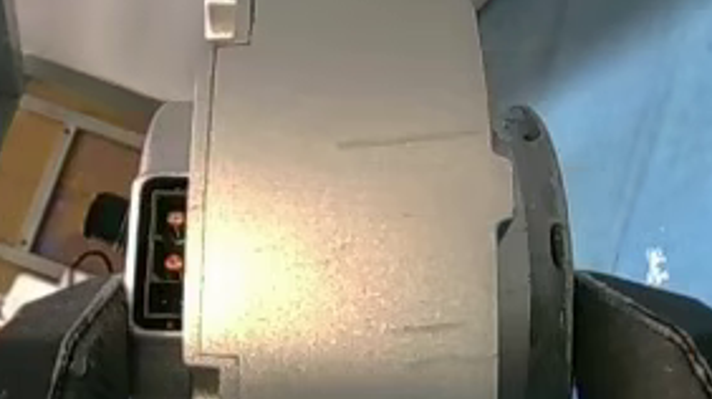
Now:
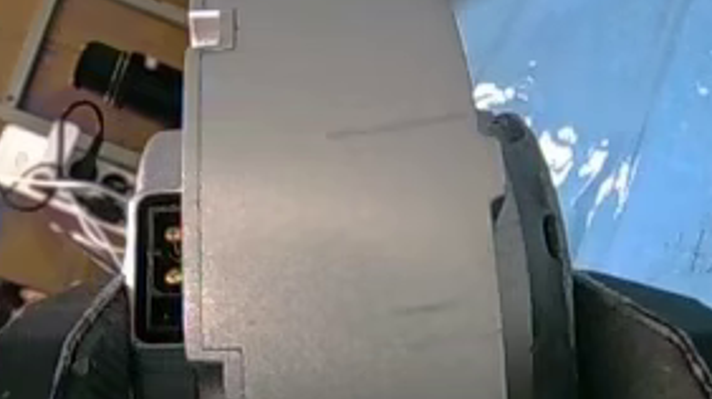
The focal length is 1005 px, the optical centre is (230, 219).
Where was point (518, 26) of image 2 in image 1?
hidden
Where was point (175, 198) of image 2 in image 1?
on the gripper
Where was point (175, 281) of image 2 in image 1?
on the gripper
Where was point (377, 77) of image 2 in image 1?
moved
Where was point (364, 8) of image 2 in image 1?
moved
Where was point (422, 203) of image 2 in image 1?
moved
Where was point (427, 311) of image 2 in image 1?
moved
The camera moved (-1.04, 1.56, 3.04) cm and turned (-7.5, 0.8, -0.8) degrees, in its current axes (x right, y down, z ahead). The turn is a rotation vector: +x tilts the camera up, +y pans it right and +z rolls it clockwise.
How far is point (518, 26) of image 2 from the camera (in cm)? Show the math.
Same point in image 1: hidden, so can't triangulate
Depth ≈ 57.5 cm
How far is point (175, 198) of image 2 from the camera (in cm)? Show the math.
Same point in image 1: it moves with the camera, so can't triangulate
Depth ≈ 9.8 cm
